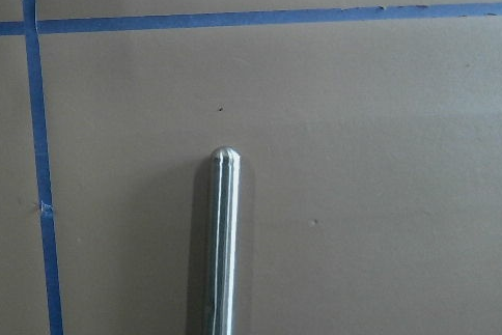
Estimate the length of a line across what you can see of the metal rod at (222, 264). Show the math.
Physical size: about 2.1 cm
Edge pixels: (208, 263), (235, 265)
Size in pixels = sqrt((235 - 208)^2 + (265 - 263)^2) = 27 px
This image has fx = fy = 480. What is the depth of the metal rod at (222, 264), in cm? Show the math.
Depth = focal length * physical size / size in pixels = 480 * 2.1 / 27 = 37.3 cm
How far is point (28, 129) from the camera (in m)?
0.355
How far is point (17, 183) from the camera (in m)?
0.357
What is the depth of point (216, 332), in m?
0.370
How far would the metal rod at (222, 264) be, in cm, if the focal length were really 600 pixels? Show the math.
Depth = focal length * physical size / size in pixels = 600 * 2.1 / 27 = 46.7 cm
